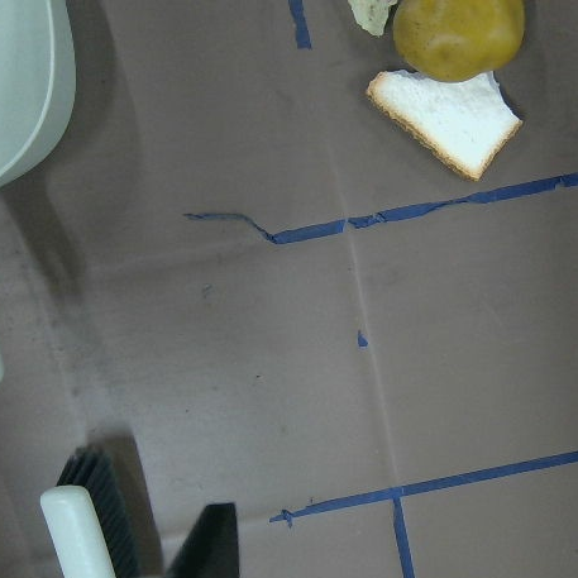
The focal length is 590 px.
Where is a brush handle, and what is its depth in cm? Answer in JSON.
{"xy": [71, 517], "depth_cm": 44.8}
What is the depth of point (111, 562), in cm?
48.3
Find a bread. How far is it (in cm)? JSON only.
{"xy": [464, 120], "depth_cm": 44.3}
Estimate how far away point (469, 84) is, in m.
0.439
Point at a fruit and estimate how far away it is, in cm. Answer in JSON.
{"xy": [453, 41], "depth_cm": 39.4}
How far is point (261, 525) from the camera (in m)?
0.523
